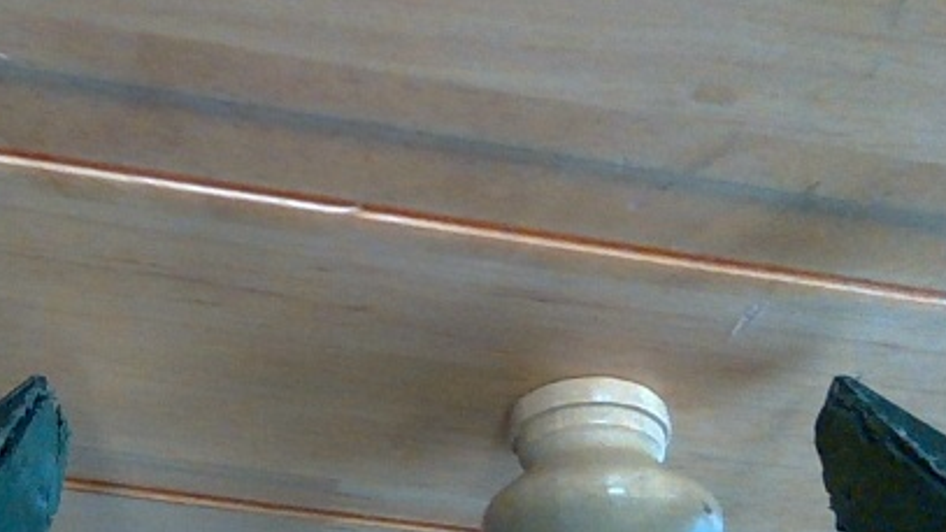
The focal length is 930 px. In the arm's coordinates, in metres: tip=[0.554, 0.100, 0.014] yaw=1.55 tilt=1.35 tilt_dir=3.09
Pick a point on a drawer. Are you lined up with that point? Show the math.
Drawer: pixel (298, 277)
Spot straight below the gripper: (416, 399)
Error right in the picture ≈ -0.014 m
Error up in the picture ≈ 0.005 m
Picture right, in the arm's axes = (cos(yaw), sin(yaw)) = (cos(1.55), sin(1.55)) = (0.021, 1.000)
Picture up, in the arm's axes = (-sin(yaw), cos(yaw)) = (-1.000, 0.021)
Move = error right · picture right + error up · picture up = -0.014 · (0.021, 1.000) + 0.005 · (-1.000, 0.021) = (-0.005, -0.014) m
New position = tip + move = (0.554, 0.100) + (-0.005, -0.014) = (0.549, 0.086) m
Distance to move = √((-0.005)² + (-0.014)²) = 0.015 m
Lined up (within 0.02 m)? 0.015 < 0.02, so yes
